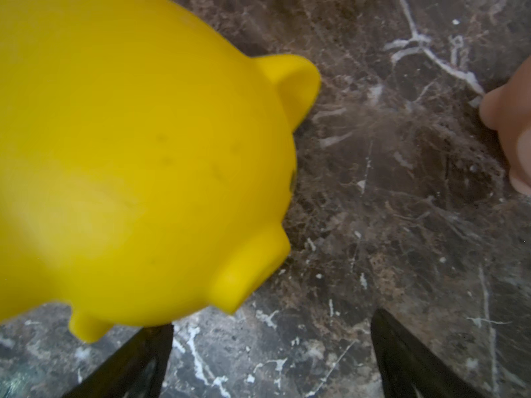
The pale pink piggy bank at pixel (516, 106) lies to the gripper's right.
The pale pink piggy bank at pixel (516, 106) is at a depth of 4.8 in.
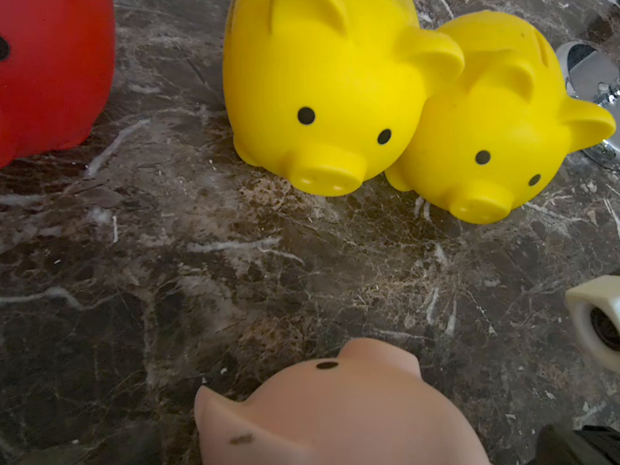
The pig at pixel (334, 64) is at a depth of 5.8 in.
